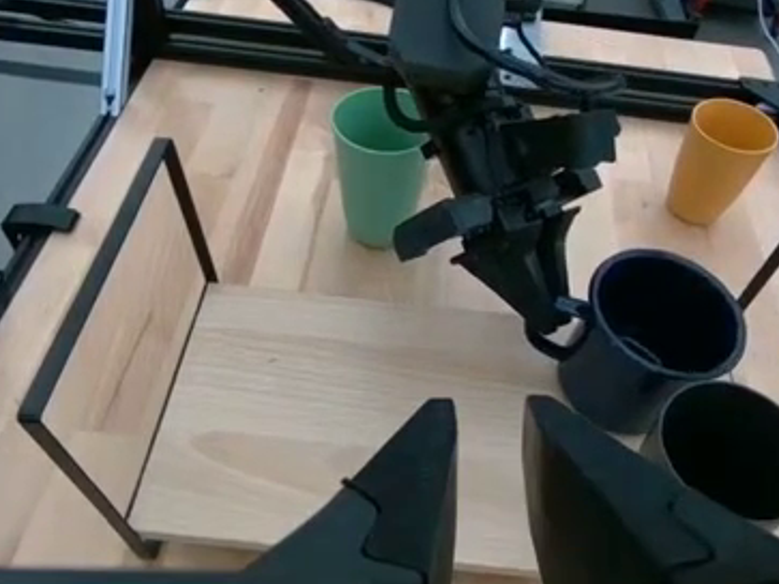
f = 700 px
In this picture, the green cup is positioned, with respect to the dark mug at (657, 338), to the left.
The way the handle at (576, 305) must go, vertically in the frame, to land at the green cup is up.
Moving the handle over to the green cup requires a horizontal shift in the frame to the left.
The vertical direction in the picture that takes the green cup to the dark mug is down.
